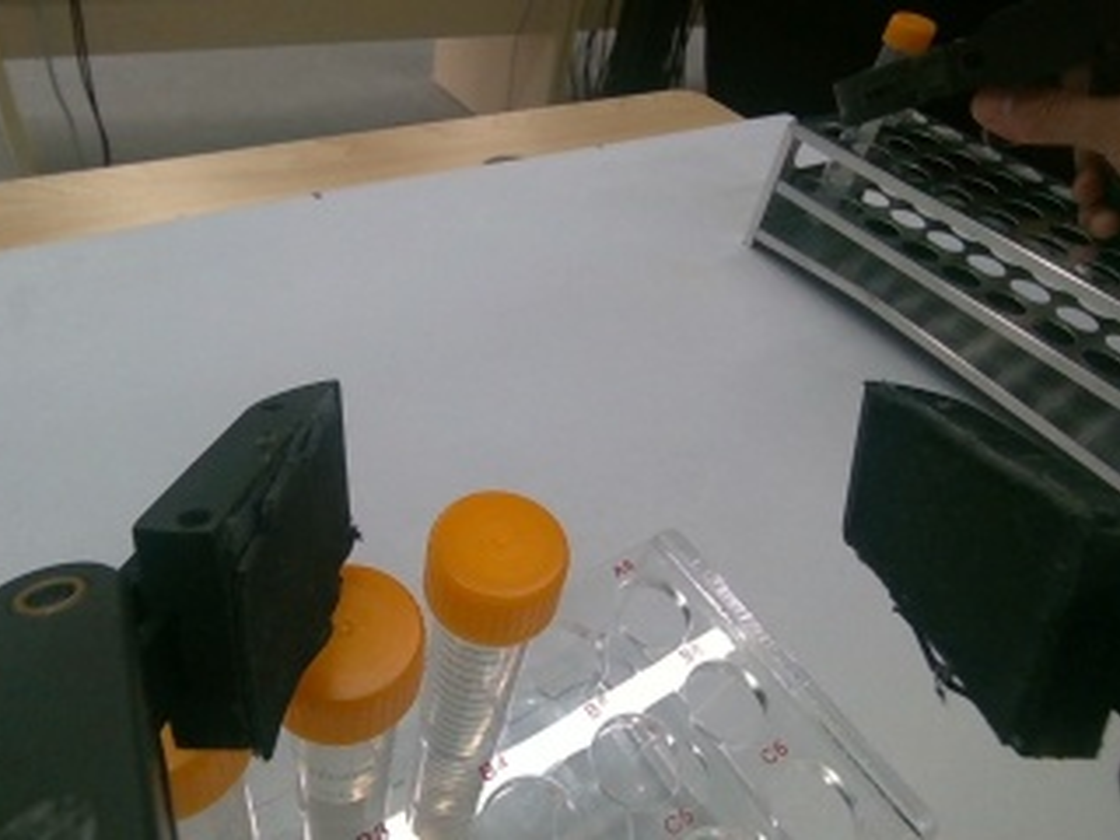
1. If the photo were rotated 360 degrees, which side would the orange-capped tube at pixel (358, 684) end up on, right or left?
left
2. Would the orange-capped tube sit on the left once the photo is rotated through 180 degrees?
no
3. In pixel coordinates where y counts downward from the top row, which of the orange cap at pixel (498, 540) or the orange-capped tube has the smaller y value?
the orange cap
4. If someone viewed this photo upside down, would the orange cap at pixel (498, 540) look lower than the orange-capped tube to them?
yes
